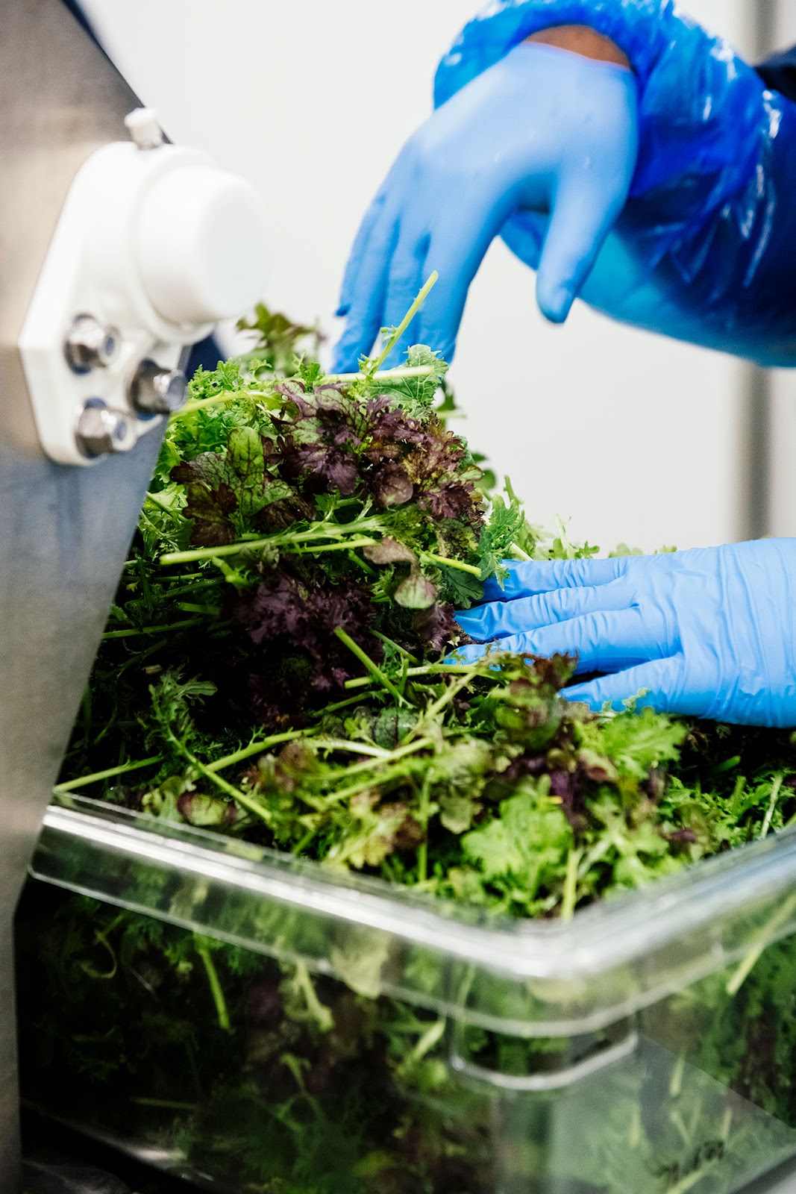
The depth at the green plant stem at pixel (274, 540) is 22.7 inches.
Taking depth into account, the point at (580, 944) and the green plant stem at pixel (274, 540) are 8.1 inches apart.
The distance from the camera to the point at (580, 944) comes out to 17.2 inches.
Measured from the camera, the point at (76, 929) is 20.7 inches away.
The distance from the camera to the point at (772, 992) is 20.4 inches.
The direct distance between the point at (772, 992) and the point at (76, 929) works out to 9.0 inches.
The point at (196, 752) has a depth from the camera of 22.5 inches.
